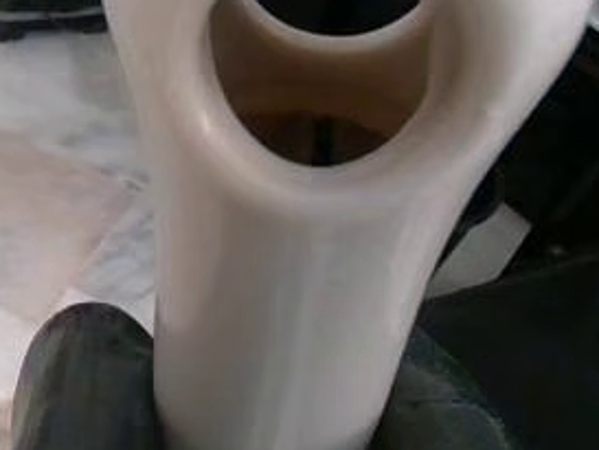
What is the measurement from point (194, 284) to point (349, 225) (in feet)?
0.044

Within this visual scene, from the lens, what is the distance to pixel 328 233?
0.062m

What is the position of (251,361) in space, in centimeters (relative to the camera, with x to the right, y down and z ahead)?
(-0.4, 1.1, 6.9)

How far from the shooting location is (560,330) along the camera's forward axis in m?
1.022

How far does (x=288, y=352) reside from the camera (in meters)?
0.068

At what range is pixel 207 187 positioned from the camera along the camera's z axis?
0.202 feet

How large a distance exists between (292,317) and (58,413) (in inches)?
0.87

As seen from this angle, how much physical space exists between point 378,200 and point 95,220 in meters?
1.258

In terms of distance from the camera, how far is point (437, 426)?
0.079m

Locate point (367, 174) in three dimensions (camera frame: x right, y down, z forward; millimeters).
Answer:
(4, -3, 62)

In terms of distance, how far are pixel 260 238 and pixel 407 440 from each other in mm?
28

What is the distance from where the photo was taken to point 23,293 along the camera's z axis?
3.722 ft

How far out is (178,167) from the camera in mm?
62

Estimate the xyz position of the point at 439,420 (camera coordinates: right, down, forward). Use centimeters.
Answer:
(1.2, 1.7, 8.0)

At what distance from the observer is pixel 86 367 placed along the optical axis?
0.079 m

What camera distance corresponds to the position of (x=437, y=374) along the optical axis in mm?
88
